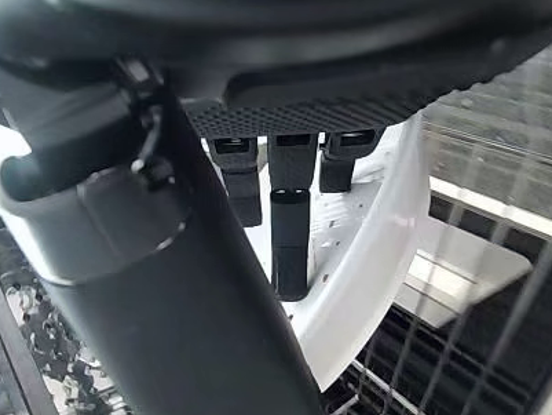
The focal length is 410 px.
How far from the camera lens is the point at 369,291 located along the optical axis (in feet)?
0.43

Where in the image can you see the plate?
(373, 265)

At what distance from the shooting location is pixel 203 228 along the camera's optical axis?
0.06m

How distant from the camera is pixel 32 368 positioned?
0.843 ft

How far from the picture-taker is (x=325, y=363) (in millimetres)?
131

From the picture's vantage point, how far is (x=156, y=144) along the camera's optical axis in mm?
53

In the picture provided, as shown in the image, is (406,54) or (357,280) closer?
(406,54)

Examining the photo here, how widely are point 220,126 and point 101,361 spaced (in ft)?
0.16

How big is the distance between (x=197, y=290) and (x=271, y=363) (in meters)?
0.02

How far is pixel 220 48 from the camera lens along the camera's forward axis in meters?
0.05

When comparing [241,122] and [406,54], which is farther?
[241,122]

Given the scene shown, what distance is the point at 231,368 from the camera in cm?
6.2

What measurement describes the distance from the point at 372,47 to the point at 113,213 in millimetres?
37

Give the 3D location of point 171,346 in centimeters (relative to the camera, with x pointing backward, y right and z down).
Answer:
(-5.8, -1.5, 2.0)

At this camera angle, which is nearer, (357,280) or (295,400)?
(295,400)

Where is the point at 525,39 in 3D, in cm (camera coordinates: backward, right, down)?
(-5.3, 2.9, -1.9)

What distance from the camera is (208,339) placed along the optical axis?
59mm

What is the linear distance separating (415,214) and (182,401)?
0.368 ft
